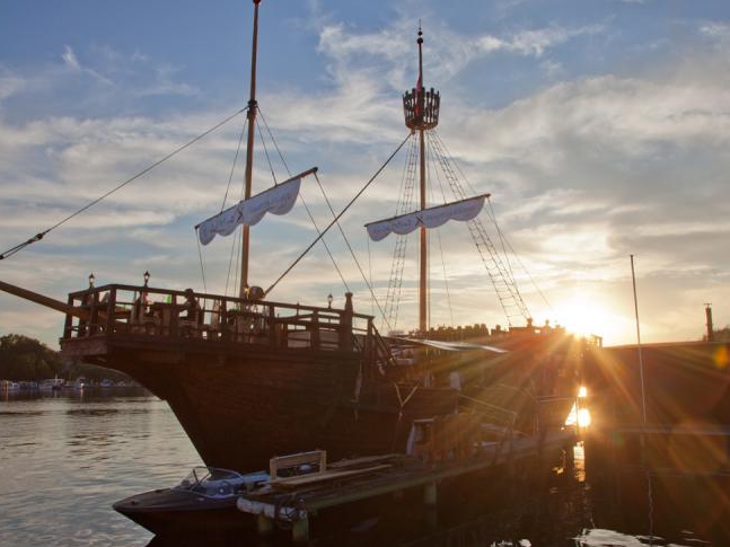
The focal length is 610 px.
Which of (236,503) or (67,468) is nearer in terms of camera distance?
(236,503)

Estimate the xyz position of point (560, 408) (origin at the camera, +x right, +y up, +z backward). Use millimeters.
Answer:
(7726, -5370, -23989)

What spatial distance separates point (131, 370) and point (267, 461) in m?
4.04

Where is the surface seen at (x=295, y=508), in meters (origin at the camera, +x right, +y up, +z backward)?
(-1.35, -4.54, -11.72)

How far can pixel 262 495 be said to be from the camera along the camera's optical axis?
1238 cm

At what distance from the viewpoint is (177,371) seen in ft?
45.7

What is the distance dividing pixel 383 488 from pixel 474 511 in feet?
12.6

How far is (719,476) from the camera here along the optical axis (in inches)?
759

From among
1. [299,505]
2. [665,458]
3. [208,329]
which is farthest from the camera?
[665,458]

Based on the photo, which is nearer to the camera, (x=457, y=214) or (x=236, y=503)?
(x=236, y=503)

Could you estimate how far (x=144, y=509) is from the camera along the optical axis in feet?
40.6

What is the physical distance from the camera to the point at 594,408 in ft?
88.3

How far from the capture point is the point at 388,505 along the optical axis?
53.1 feet

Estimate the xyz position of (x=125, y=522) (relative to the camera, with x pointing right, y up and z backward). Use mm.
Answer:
(-5940, -6201, -15090)

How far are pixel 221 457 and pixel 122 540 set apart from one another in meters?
2.73

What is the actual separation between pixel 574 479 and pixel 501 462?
175 inches

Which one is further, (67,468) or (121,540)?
(67,468)

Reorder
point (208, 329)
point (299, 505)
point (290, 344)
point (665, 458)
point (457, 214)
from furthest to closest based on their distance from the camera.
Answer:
1. point (457, 214)
2. point (665, 458)
3. point (290, 344)
4. point (208, 329)
5. point (299, 505)

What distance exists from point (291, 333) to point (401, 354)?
5.75 m

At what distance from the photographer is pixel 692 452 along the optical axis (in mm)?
23109

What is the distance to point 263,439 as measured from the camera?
15.0 m

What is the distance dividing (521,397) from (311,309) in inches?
412

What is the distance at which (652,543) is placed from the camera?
12535 mm
